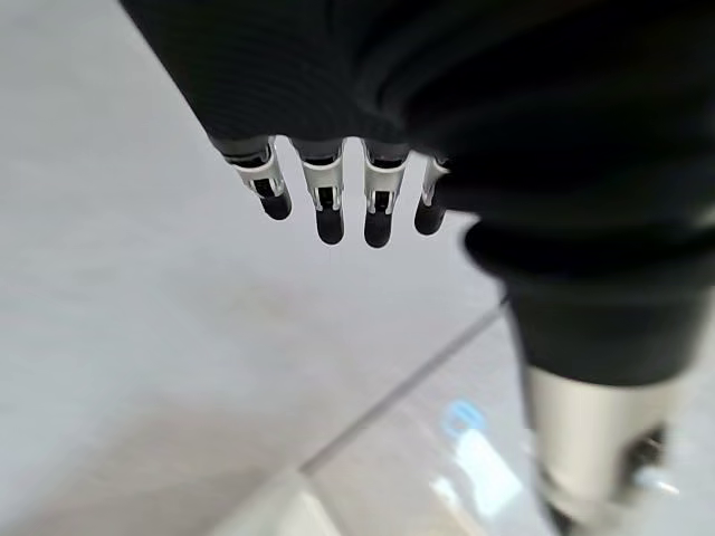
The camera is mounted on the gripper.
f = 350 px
### Find out if the point at (352, 510) is farther than 0.2 m from the camera
Write 1 for yes and 0 for no.
1

### Work out how far the point at (573, 228) is from the point at (552, 516). Tell me briefly.
Best guess: 0.127 m.

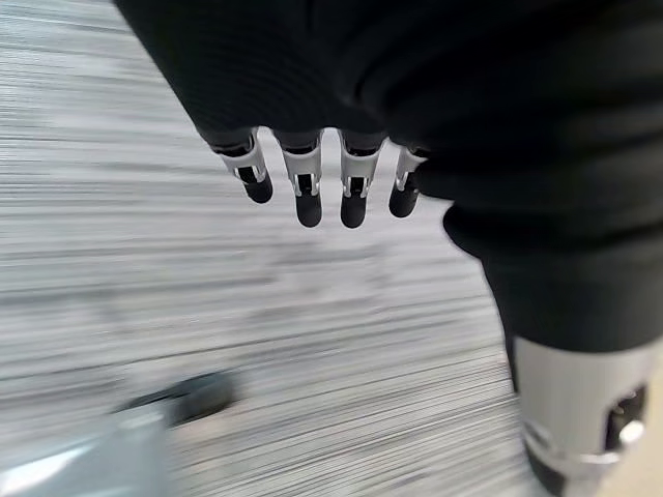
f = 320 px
### Find out if the point at (636, 226) is farther than 0.027 m from the camera
Write 1 for yes and 0 for no.
1

### Work out how far the point at (636, 226) is from the point at (188, 193). Tell me briefly.
Best guess: 0.565 m.

